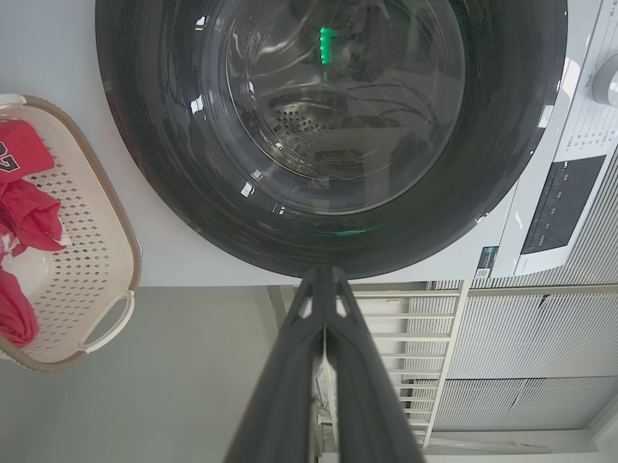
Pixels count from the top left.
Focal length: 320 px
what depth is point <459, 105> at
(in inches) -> 13.9
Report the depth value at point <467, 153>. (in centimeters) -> 36.6
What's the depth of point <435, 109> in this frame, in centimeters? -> 37.3
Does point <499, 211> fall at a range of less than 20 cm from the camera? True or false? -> false
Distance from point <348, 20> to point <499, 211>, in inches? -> 13.0
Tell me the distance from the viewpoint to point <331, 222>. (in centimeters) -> 44.1
